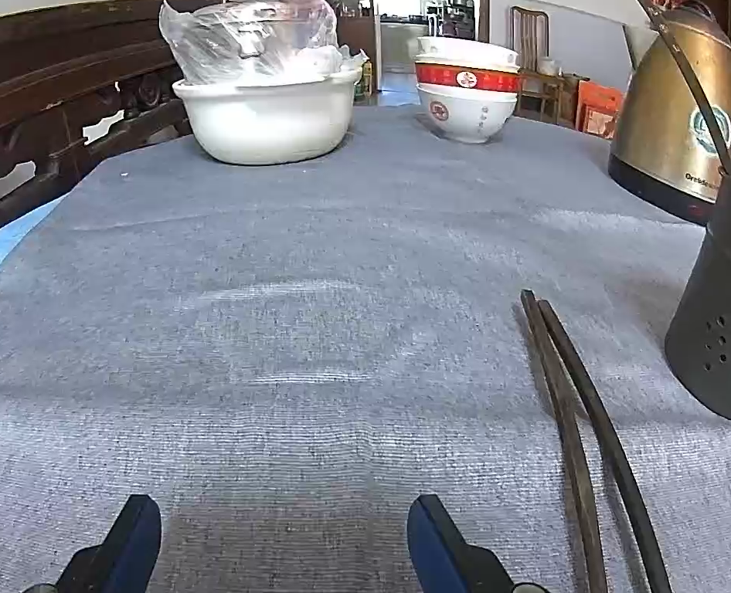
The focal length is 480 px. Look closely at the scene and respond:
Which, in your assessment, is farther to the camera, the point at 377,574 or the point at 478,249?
the point at 478,249

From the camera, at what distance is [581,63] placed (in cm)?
364.4

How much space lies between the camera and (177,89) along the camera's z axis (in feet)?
1.25

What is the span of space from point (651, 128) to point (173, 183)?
452 mm

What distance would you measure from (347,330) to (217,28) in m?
0.30

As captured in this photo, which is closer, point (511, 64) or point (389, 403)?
point (389, 403)

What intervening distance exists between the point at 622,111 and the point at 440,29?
435.6cm

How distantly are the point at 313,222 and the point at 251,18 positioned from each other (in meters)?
0.20

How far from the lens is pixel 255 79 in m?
0.36

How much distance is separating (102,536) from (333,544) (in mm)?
74

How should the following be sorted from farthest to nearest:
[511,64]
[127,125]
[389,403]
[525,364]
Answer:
[127,125] > [511,64] > [525,364] > [389,403]

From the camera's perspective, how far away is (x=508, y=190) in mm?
381

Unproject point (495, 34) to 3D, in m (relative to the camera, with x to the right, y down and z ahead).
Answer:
(1.256, -2.396, 3.723)

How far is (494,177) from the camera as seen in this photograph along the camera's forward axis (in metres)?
0.40

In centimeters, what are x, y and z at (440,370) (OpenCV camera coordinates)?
(3.1, 2.9, 19.2)

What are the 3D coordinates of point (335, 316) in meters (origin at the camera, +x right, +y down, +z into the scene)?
(-0.014, 0.009, 0.220)

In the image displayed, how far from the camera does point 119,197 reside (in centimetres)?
35.7

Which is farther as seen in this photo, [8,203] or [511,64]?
[511,64]

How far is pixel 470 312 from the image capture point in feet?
0.75

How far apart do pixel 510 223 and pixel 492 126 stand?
21.7 cm

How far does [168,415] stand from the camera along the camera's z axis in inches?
6.37

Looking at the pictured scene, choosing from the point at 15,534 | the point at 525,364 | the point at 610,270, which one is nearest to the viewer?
the point at 15,534

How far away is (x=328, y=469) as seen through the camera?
0.15m
